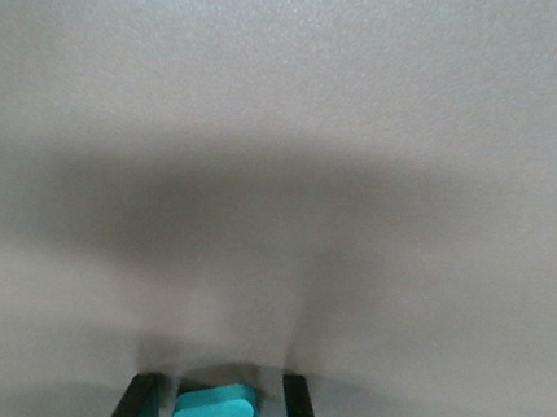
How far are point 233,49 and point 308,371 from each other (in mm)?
96

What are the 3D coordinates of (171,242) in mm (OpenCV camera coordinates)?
(-30, 10, 140)

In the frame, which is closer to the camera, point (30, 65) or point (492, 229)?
point (30, 65)

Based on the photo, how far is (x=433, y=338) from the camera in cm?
15.4

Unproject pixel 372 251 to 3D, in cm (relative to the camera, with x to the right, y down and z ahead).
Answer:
(2.7, 1.2, 14.5)

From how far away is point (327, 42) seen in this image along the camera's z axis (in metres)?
0.129

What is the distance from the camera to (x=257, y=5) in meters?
0.126

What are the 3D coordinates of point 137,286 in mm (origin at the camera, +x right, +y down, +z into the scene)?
(-41, 23, 143)

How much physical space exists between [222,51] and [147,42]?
1.9cm

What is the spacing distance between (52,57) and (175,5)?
0.112 ft

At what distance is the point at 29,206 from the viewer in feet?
0.443

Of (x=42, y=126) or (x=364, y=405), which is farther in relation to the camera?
(x=364, y=405)

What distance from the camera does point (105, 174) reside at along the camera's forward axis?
13.4 centimetres

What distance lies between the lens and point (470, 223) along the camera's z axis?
14.5cm

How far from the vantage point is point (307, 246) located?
0.143 meters

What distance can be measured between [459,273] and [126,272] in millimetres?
96

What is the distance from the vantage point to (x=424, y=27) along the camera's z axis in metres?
0.130

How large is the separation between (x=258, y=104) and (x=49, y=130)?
5.6cm

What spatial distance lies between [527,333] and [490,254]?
0.097 ft

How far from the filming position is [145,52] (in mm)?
127
